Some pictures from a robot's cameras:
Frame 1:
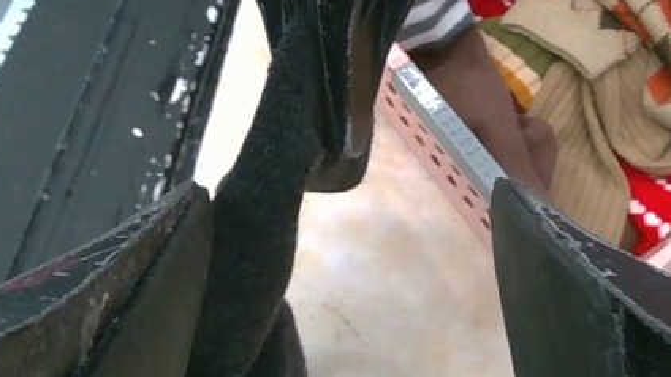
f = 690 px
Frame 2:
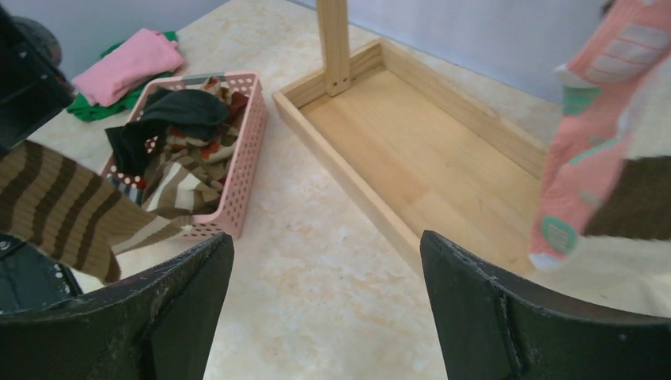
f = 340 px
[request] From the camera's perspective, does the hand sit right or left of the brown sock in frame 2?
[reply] right
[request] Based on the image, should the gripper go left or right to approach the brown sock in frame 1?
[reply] right
